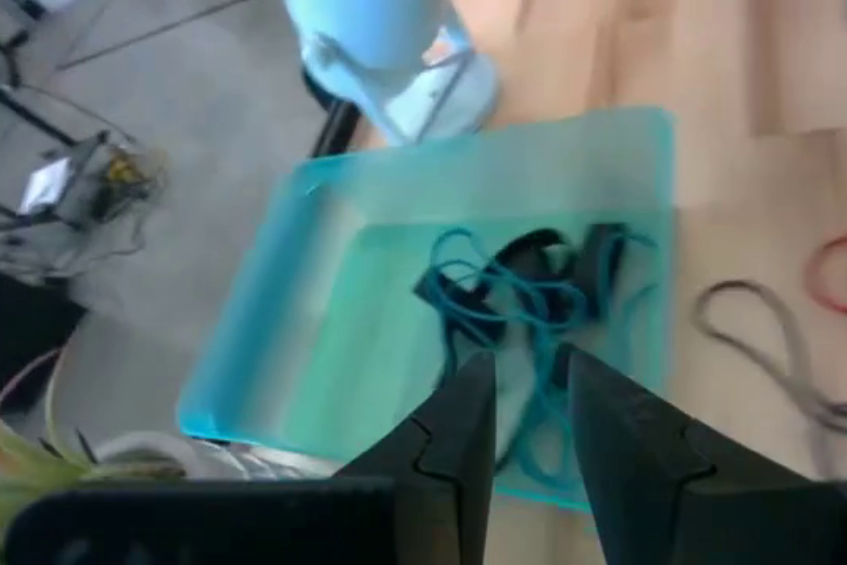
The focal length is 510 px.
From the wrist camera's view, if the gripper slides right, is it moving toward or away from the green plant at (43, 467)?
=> Away from.
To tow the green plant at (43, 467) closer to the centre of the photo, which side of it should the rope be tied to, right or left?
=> Right.
